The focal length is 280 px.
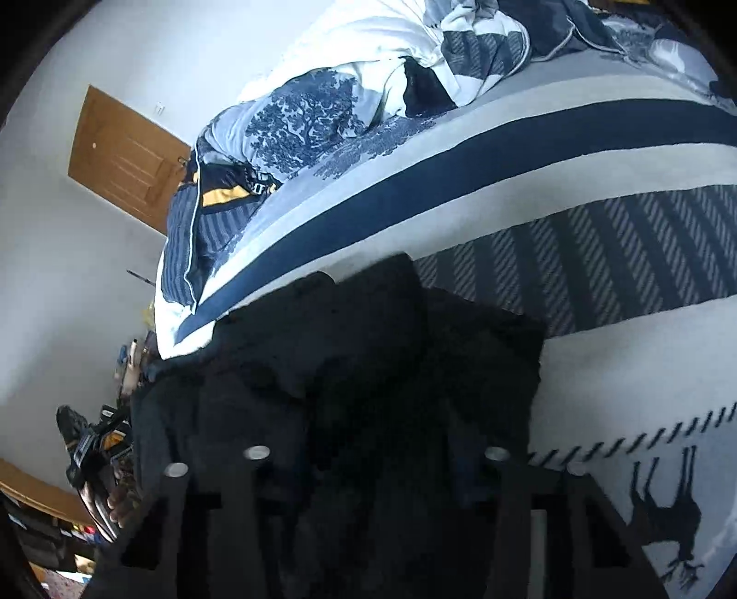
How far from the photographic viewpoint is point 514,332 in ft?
0.463

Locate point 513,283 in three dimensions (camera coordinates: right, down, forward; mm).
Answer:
(97, -27, 178)

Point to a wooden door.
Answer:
(125,157)

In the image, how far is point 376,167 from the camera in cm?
36.5

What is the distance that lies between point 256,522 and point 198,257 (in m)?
0.904

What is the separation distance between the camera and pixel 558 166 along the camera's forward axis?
0.182 metres

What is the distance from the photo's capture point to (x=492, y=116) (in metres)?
0.259

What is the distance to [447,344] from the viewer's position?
0.461 ft

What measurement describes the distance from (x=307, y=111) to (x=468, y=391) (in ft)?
1.902

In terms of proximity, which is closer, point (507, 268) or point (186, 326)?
point (507, 268)

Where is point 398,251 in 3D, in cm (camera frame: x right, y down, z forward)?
(2.3, -6.7, 26.4)

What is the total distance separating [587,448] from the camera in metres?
0.109

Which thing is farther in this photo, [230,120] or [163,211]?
[163,211]

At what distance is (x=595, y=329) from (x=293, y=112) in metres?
0.616

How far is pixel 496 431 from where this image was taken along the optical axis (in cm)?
11.2

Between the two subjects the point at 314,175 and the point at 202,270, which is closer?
the point at 314,175

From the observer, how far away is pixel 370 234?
11.98 inches

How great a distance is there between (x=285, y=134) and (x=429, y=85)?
326mm
